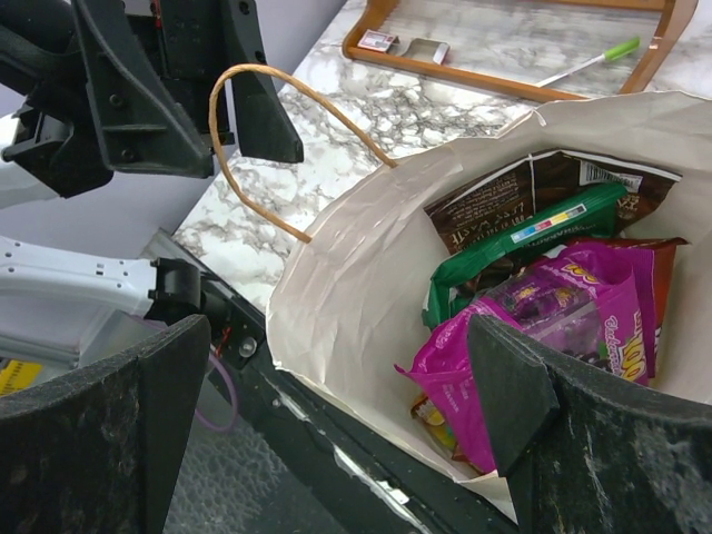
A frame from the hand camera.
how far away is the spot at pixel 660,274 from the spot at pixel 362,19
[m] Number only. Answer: 0.677
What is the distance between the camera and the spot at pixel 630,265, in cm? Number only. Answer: 29.6
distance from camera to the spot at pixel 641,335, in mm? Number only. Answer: 309
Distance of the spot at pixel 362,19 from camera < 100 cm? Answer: yep
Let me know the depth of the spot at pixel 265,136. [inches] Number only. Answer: 10.8
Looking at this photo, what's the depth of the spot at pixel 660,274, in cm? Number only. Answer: 33.0
